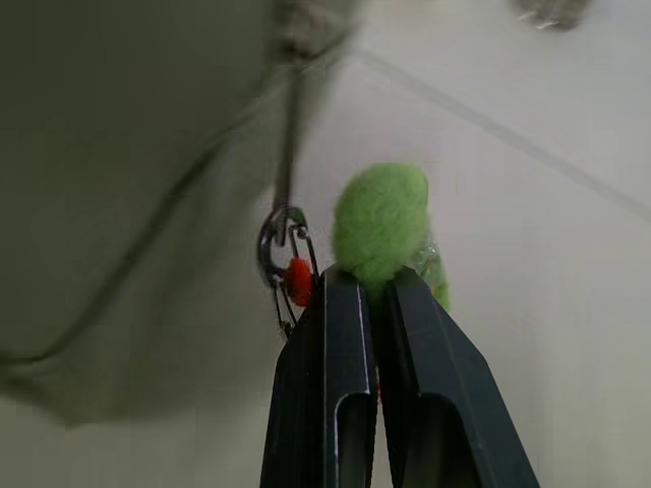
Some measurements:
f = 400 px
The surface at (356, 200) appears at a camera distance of 8.7 cm.
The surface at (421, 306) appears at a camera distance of 7.3 cm.
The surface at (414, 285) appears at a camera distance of 7.8 cm.
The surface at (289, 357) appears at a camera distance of 6.8 cm.
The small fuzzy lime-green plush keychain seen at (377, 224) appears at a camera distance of 8.4 cm.
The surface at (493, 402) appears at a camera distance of 6.0 cm.
